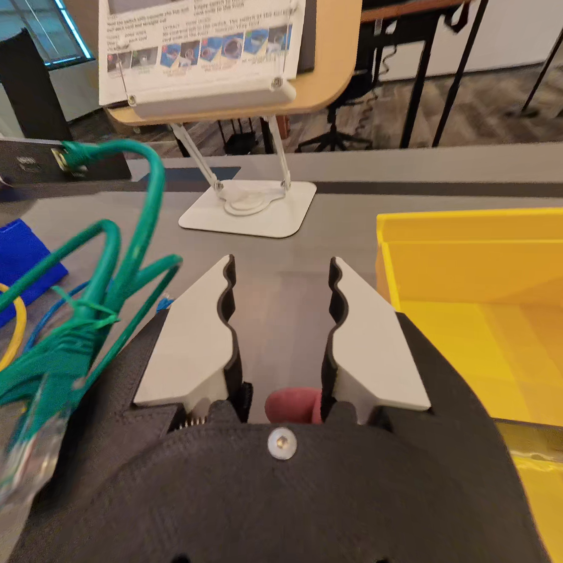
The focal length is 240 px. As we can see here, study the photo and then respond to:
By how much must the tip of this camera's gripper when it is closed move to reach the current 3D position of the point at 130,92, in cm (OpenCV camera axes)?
(-19.8, -23.3, 15.7)

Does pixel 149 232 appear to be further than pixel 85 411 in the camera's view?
Yes

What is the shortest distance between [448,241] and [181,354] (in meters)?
0.220

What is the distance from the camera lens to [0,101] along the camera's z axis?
3496 mm

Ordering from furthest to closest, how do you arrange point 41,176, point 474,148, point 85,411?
point 474,148
point 41,176
point 85,411

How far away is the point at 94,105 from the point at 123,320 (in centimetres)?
648.2

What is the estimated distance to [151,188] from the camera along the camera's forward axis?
0.355 feet

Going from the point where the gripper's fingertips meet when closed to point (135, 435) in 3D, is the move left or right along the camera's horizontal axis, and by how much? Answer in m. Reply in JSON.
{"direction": "left", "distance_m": 0.034}

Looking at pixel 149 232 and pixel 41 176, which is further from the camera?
pixel 41 176

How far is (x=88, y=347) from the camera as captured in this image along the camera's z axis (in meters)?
0.069

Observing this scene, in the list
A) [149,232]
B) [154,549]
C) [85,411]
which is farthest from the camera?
[149,232]

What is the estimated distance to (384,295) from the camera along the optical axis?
180mm

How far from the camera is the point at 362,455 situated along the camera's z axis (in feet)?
0.158

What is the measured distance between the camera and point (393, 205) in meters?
0.377

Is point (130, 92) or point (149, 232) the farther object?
point (130, 92)

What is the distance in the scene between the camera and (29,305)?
0.335 metres

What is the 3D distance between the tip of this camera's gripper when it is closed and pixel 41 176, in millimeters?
166

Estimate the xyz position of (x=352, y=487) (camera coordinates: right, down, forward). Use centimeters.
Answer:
(1.3, 3.8, 4.4)

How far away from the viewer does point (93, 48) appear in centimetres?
272.3

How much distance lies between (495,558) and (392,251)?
0.660 feet

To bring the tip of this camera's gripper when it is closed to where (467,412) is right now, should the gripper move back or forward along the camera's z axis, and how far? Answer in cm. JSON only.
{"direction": "back", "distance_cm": 9.3}

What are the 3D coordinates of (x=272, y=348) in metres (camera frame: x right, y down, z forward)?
(-0.009, 0.069, 0.243)

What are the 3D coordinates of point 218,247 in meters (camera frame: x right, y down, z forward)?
(-0.098, -0.054, 0.368)

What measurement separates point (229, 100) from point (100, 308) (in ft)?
0.944

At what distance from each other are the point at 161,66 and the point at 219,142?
294.0cm

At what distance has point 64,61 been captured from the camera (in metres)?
4.237

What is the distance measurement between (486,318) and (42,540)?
0.304 meters
